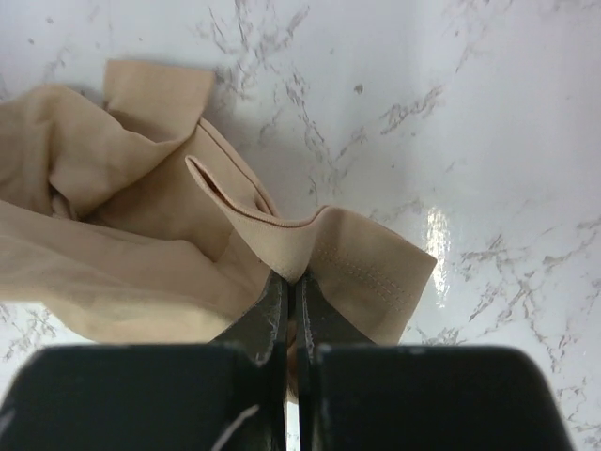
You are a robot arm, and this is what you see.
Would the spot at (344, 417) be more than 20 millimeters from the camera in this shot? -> Yes
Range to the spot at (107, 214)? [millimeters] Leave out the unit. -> 252
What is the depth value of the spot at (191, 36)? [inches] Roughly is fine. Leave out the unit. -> 9
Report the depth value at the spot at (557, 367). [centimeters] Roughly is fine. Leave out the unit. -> 21
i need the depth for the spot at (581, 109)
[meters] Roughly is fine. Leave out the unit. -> 0.19
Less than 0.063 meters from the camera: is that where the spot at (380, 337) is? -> No
